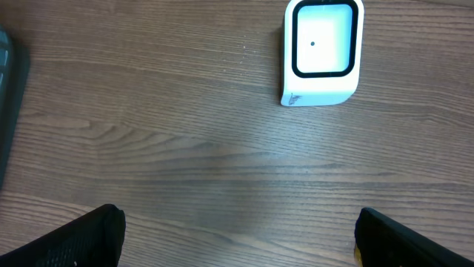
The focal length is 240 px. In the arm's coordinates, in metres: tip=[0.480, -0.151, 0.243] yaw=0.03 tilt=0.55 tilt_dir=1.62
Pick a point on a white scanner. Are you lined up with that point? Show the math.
White scanner: pixel (323, 22)
Going straight down, the gripper lands at: (238, 174)
Gap right in the picture ≈ 0.093 m
Gap up in the picture ≈ 0.174 m
Picture right, in the arm's axes = (cos(yaw), sin(yaw)) = (cos(0.03), sin(0.03)) = (1.000, 0.030)
Picture up, in the arm's axes = (-sin(yaw), cos(yaw)) = (-0.030, 1.000)
Move = gap right × picture right + gap up × picture up = 0.093 × (1.000, 0.030) + 0.174 × (-0.030, 1.000) = (0.088, 0.177) m
Goal = tip + move = (0.480, -0.151) + (0.088, 0.177) = (0.568, 0.026) m
Distance to move = √(0.088² + 0.177²) = 0.198 m
Lined up (within 0.02 m)? 0.198 ≥ 0.02, so no
